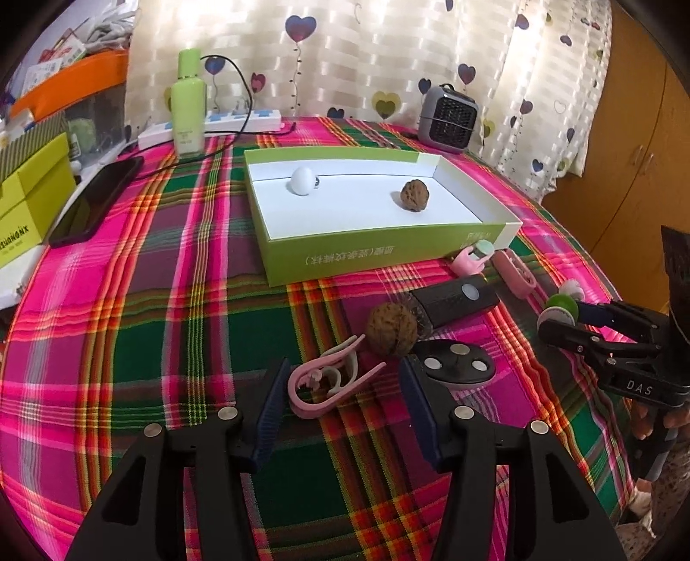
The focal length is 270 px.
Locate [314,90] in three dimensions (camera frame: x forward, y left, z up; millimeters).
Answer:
(446, 65, 435)

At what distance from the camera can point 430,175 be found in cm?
31.6

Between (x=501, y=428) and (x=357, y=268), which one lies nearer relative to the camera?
(x=501, y=428)

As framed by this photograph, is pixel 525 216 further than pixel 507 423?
Yes

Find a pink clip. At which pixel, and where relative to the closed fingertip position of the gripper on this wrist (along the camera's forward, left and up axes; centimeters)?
(332,383), offset (-1.4, 0.6, -0.6)

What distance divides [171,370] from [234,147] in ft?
1.025

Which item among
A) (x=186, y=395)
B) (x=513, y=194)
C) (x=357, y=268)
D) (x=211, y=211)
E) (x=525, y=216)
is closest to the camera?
(x=186, y=395)

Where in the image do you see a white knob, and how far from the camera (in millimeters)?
(301,180), 217 millimeters

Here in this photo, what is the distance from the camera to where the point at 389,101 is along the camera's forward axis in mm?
517

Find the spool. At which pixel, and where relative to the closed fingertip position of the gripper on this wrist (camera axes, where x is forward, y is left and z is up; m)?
[560, 304], offset (0.030, -0.172, 0.026)

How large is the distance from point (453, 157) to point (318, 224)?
1.312 ft

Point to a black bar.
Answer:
(453,302)

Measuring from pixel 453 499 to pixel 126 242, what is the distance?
255mm

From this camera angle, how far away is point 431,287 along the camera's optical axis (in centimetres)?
15.1

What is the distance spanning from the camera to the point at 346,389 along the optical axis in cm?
10.9

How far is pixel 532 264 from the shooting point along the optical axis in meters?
0.235

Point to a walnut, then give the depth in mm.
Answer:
(392, 330), 130 mm

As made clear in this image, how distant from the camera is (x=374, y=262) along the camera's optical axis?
175 millimetres

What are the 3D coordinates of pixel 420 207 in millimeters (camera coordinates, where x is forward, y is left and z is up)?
(241, -73, 83)

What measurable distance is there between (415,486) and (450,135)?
54.7cm

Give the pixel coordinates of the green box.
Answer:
[388,250]

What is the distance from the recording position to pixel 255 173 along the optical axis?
230 mm

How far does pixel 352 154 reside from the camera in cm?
25.7
